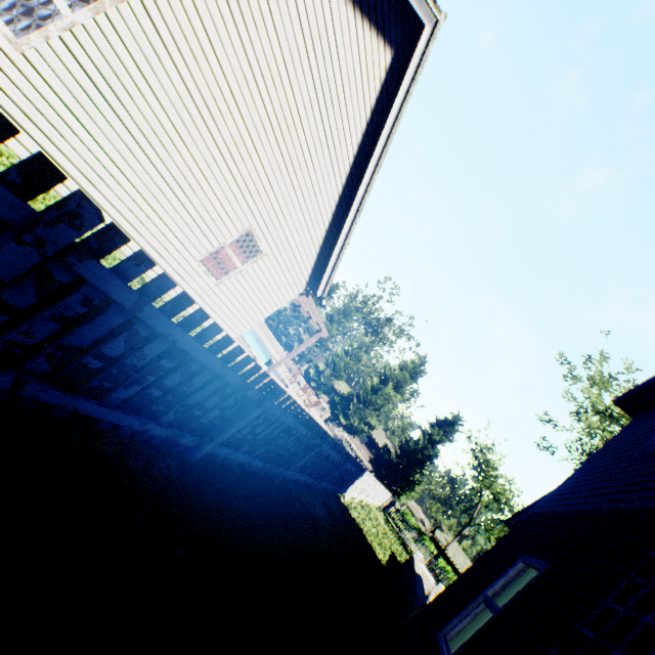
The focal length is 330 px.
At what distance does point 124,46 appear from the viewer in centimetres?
463

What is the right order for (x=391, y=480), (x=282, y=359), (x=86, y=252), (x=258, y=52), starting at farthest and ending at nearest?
(x=391, y=480) → (x=282, y=359) → (x=258, y=52) → (x=86, y=252)

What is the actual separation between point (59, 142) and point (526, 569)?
29.8 feet

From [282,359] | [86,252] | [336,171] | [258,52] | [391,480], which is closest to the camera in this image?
[86,252]

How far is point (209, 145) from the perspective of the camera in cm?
609

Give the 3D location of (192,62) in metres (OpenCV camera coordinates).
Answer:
(-2.12, -4.17, 5.16)

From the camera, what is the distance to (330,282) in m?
10.1

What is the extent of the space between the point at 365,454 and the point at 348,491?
44.8 meters

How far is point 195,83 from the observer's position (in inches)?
211

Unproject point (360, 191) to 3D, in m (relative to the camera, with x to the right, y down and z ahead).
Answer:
(0.85, -3.48, 8.41)

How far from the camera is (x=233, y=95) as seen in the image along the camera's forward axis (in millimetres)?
5773

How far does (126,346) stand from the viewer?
2.21 metres

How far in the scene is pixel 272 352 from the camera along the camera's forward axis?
31594 millimetres

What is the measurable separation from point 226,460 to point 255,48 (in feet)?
21.4

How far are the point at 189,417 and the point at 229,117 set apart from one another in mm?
5482

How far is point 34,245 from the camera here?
1.46 meters

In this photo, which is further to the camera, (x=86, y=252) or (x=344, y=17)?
(x=344, y=17)

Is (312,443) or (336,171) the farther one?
(336,171)

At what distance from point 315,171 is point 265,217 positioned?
1605 mm

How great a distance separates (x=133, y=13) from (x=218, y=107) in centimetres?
155

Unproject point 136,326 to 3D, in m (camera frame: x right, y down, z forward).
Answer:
(-1.25, 0.00, 2.15)

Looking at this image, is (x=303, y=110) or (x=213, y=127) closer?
(x=213, y=127)

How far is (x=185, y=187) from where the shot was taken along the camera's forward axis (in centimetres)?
635
